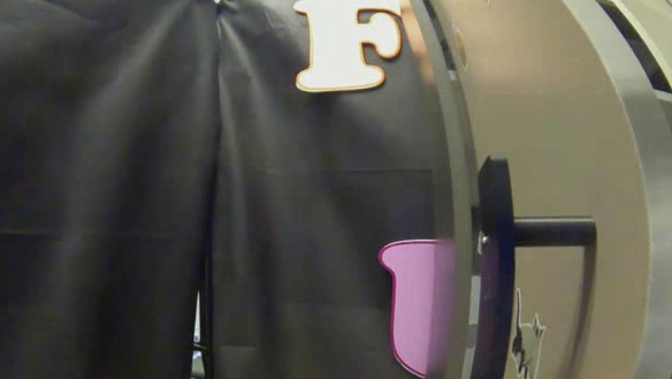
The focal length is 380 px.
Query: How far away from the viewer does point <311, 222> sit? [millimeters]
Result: Around 698 millimeters.
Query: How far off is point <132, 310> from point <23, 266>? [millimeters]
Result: Around 188 millimeters.
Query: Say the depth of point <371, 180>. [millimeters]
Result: Around 681 millimeters.
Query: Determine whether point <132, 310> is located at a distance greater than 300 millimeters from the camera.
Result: Yes.
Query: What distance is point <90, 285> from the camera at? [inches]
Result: Around 14.7 inches.
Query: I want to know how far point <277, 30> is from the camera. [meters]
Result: Around 0.806 meters.
